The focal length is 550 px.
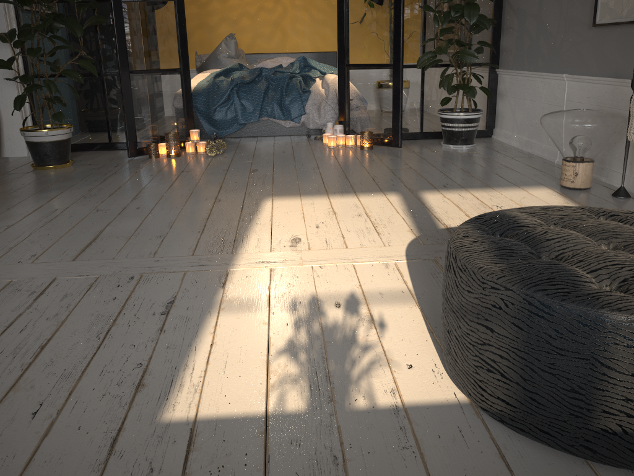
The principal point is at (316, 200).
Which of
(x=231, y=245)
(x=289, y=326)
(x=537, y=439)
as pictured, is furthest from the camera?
(x=231, y=245)

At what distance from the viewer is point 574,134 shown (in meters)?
2.88

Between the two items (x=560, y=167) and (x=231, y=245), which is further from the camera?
(x=560, y=167)

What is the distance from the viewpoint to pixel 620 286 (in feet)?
3.51

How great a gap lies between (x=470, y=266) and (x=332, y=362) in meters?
0.47

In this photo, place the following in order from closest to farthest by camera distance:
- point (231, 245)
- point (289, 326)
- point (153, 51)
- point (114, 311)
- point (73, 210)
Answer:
1. point (289, 326)
2. point (114, 311)
3. point (231, 245)
4. point (73, 210)
5. point (153, 51)

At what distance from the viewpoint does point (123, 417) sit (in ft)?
4.05

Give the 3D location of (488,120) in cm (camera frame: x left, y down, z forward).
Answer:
(-152, -71, 487)

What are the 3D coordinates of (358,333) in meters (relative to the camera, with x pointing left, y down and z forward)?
(-0.12, 0.38, 1.57)

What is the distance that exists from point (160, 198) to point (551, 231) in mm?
2317

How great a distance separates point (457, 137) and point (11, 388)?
369 cm

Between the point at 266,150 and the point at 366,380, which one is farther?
the point at 266,150

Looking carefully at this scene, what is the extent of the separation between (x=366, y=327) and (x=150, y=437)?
2.23 ft

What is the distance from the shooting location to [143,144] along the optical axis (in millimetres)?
4374

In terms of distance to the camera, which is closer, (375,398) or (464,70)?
(375,398)

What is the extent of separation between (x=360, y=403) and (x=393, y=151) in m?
3.25

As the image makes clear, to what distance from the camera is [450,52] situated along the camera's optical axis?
471cm

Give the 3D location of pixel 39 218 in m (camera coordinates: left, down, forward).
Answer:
(1.40, 0.09, 2.77)

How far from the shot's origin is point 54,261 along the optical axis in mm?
2183

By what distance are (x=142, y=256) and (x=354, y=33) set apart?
2.97m

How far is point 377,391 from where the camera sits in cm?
130

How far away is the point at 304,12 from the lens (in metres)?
7.06

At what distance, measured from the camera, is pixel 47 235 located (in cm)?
250
